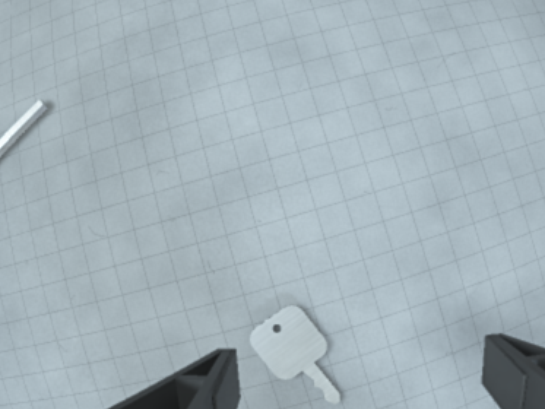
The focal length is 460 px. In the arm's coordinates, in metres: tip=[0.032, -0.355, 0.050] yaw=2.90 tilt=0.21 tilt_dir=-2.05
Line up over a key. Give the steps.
Key: at (292, 348)
Where the gripper would land: (331, 318)
Offset right in the image ≈ -0.018 m
Offset up in the image ≈ -0.013 m
Image right, in the arm's axes = (cos(yaw), sin(yaw)) = (cos(2.90), sin(2.90)) = (-0.971, 0.239)
Image up, in the arm's axes = (-sin(yaw), cos(yaw)) = (-0.239, -0.971)
Move = offset right × image right + offset up × image up = -0.018 × (-0.971, 0.239) + (-0.013) × (-0.239, -0.971) = (0.021, 0.008) m
Target = tip + move = (0.032, -0.355) + (0.021, 0.008) = (0.053, -0.347) m
Length of the move = √(0.021² + 0.008²) = 0.022 m
Already lined up (within 0.02 m)? 0.022 ≥ 0.02, so no
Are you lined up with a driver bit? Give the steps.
Driver bit: at (0, 149)
Where the gripper would land: (331, 318)
Offset right in the image ≈ -0.166 m
Offset up in the image ≈ 0.081 m
Image right, in the arm's axes = (cos(yaw), sin(yaw)) = (cos(2.90), sin(2.90)) = (-0.971, 0.239)
Image up, in the arm's axes = (-sin(yaw), cos(yaw)) = (-0.239, -0.971)
Move = offset right × image right + offset up × image up = -0.166 × (-0.971, 0.239) + 0.081 × (-0.239, -0.971) = (0.142, -0.118) m
Target = tip + move = (0.032, -0.355) + (0.142, -0.118) = (0.174, -0.473) m
Length of the move = √(0.142² + (-0.118)²) = 0.185 m
Lined up (within 0.02 m)? 0.185 ≥ 0.02, so no
